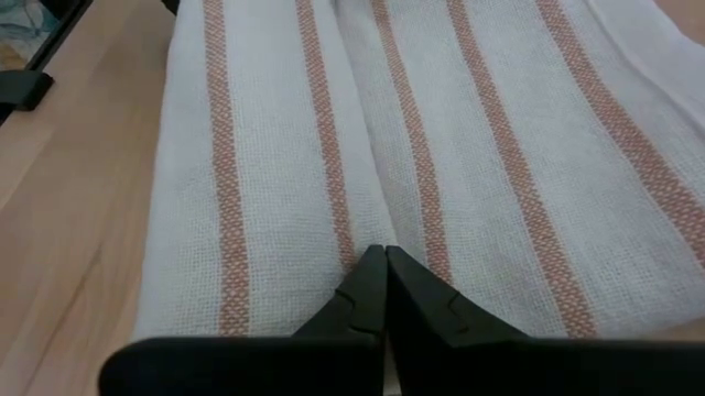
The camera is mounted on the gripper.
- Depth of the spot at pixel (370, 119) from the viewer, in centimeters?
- 15.7 centimeters or so.
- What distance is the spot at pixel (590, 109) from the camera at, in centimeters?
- 14.4 centimeters, roughly.
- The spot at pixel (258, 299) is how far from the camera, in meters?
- Looks like 0.107 meters.
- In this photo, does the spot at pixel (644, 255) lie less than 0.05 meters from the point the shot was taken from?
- no
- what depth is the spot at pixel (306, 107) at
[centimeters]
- Maybe 14.0 centimeters.
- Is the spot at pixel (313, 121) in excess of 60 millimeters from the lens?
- yes
